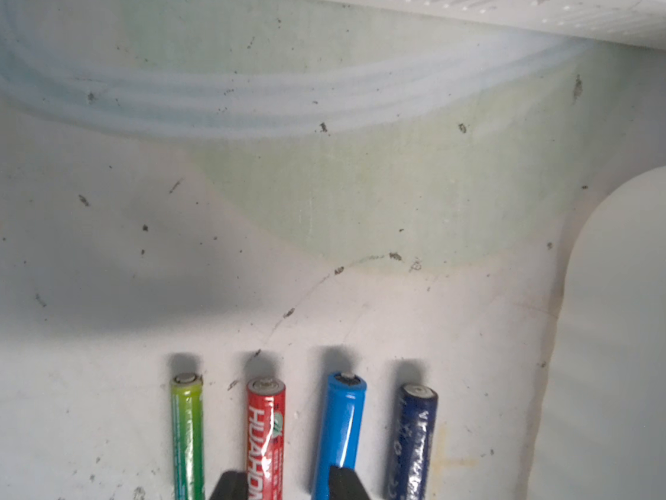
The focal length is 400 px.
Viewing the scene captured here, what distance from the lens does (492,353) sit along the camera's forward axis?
6.38 inches

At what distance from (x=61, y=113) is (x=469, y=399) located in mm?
171

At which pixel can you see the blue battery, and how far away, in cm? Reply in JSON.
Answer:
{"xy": [339, 435], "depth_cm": 13.8}

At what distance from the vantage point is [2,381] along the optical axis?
4.57 inches

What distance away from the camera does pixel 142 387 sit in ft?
0.421

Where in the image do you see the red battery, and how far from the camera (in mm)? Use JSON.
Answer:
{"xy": [266, 446], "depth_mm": 130}

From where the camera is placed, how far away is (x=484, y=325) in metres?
0.159

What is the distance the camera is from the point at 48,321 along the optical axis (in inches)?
4.62

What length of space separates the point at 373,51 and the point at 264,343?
99 millimetres

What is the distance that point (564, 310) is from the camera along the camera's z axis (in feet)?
0.532

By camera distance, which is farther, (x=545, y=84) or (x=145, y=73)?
(x=545, y=84)

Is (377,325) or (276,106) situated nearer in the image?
(276,106)

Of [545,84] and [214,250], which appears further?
[545,84]

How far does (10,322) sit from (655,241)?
19.8 cm

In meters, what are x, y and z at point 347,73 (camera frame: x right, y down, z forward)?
(0.004, -0.054, 0.132)

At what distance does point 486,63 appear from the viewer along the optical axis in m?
0.144

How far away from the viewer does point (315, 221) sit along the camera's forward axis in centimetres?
13.6

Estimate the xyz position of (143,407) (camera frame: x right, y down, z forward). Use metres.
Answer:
(-0.065, 0.050, 0.129)

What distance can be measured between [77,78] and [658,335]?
7.12 inches
